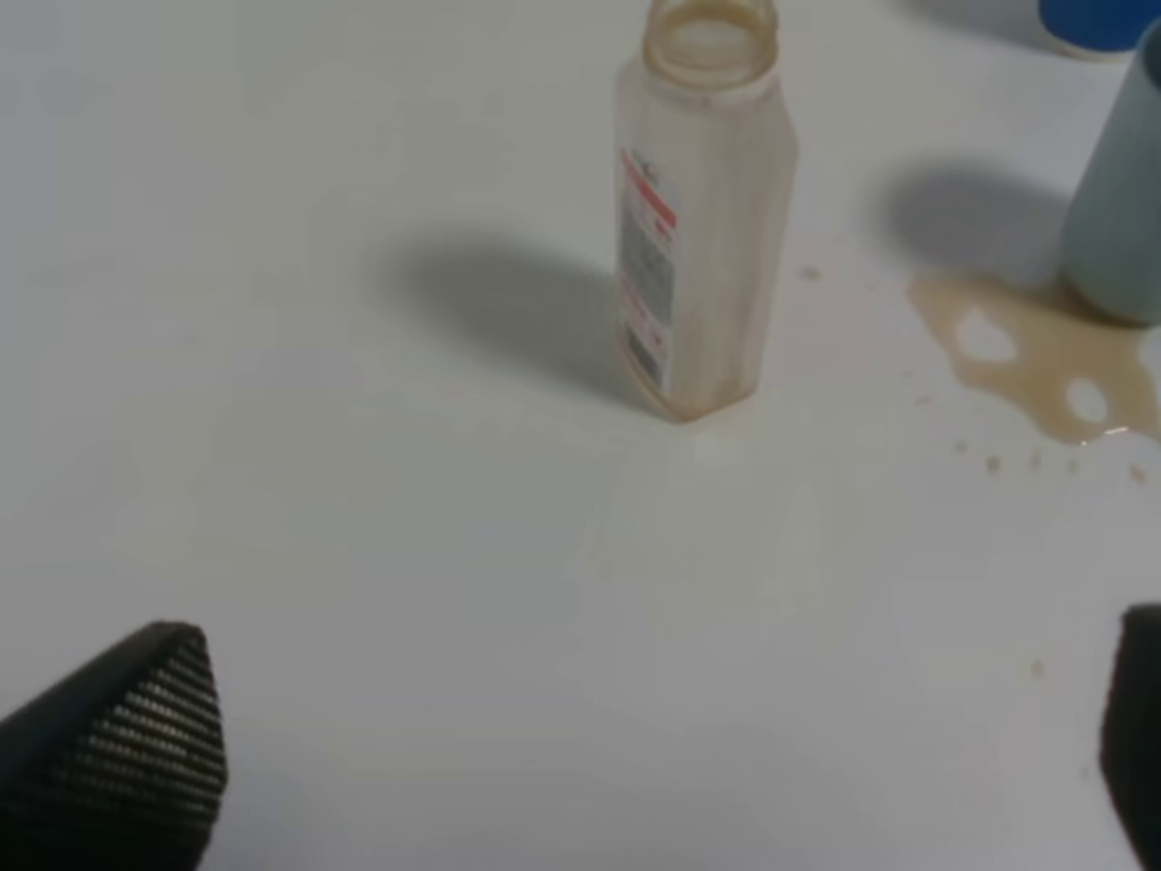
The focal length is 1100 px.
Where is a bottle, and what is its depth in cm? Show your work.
Position in the image: (702, 202)
Opposite edges: (617, 210), (788, 210)
Size in pixels = 788 - 617 = 171 px
True size: about 5.0 cm
Distance = focal length * true size / size in pixels = 1100 * 5.0 / 171 = 32.2 cm
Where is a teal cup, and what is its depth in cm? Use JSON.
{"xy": [1118, 202], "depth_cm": 38.1}
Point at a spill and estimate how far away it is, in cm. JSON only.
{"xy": [1042, 356], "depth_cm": 40.4}
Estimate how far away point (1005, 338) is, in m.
0.41
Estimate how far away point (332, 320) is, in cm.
42.5
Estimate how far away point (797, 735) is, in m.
0.32
